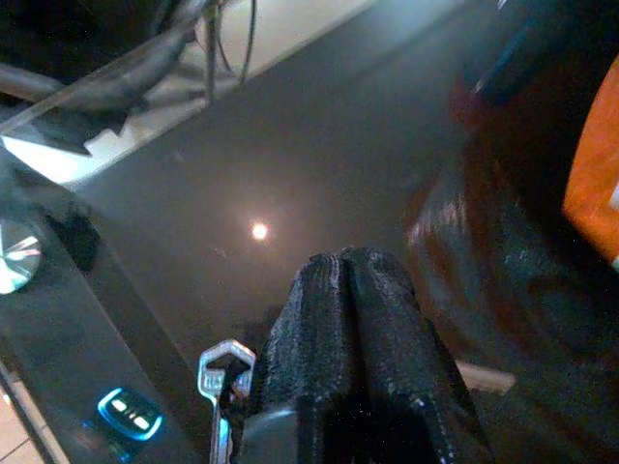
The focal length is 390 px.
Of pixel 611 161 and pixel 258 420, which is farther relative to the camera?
pixel 611 161

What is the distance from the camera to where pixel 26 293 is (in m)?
0.156

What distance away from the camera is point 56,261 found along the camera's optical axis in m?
0.160

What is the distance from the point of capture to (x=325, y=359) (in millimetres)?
60

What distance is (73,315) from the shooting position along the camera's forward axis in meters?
0.155

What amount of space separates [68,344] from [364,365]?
0.137 meters

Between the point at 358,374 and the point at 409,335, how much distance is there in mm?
11

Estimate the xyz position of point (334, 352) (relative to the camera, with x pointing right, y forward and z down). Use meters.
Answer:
(0.004, 0.061, 0.020)

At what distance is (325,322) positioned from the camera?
6.6cm

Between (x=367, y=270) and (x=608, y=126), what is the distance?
116mm

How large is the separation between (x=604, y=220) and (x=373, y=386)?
128 mm

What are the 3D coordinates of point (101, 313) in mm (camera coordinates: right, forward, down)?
(-83, 156, 34)

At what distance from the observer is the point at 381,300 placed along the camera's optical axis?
71 mm

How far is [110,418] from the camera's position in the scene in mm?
145

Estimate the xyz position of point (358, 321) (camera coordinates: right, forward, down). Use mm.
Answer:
(9, 70, 17)

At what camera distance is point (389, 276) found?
0.079 meters

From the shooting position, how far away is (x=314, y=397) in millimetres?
55

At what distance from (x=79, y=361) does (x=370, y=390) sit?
135mm

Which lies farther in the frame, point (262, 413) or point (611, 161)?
point (611, 161)

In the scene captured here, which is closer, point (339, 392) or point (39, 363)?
point (339, 392)
